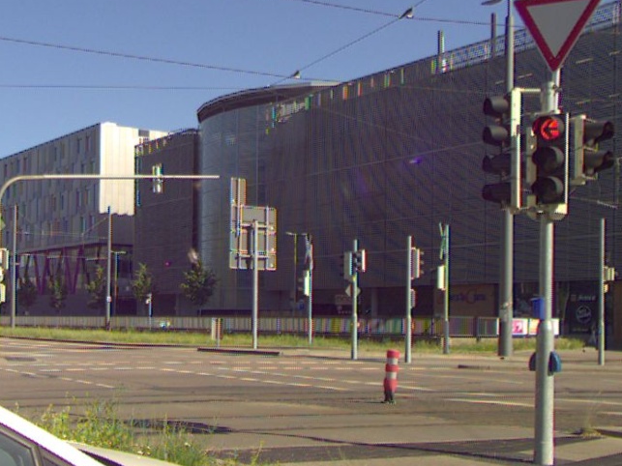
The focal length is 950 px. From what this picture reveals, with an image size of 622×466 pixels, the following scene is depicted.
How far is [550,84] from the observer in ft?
32.9

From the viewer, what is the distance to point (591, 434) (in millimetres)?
11378

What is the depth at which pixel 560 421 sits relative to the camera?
12321 mm

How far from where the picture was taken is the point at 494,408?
550 inches

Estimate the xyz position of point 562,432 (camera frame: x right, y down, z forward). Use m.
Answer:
(2.70, 2.17, 11.49)

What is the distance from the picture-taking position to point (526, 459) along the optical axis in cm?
937

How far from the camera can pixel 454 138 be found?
84.4 meters

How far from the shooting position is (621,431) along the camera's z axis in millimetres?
11692

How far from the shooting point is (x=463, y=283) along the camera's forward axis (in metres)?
83.3

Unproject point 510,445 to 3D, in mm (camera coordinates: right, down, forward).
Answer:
(1947, 2097, 10332)

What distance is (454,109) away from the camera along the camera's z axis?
3323 inches

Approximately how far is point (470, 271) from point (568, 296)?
8.40m

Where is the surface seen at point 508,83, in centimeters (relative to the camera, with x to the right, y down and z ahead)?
(180, -136, 1000)

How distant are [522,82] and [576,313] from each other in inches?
2690

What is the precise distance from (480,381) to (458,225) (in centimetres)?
6410
